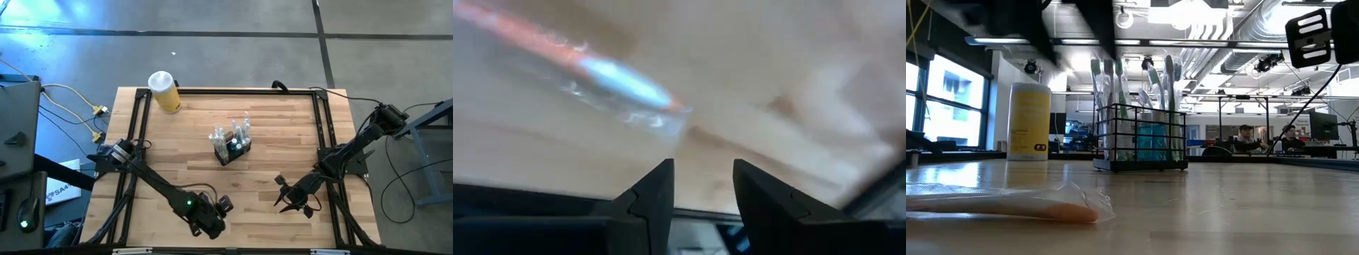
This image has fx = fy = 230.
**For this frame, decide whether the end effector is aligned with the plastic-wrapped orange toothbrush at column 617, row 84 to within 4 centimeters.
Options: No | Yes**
No

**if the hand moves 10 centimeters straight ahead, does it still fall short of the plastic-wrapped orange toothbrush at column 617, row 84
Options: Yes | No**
No

